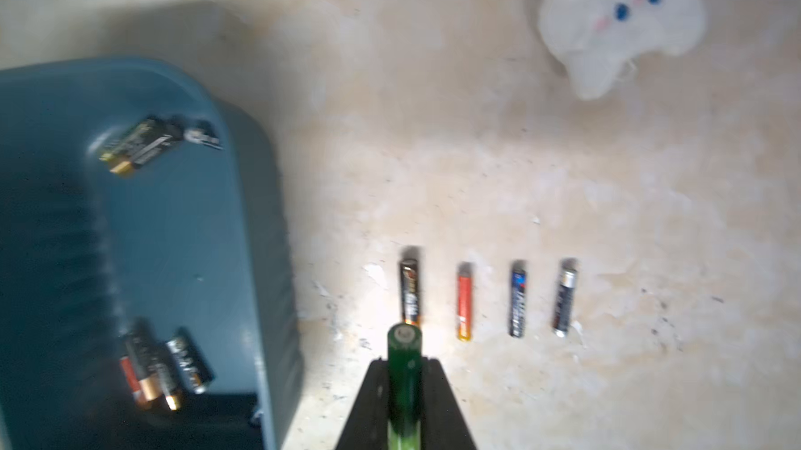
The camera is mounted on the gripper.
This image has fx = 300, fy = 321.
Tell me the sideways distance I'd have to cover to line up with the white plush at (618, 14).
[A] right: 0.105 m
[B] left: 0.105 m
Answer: [A]
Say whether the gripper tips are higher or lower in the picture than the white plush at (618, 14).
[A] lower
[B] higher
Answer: [A]
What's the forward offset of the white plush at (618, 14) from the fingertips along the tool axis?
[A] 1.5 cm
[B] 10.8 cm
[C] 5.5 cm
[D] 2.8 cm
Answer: [B]
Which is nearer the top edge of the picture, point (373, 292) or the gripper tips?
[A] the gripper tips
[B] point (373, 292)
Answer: [B]
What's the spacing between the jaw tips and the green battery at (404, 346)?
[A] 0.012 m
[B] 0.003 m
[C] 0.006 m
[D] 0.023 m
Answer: [D]
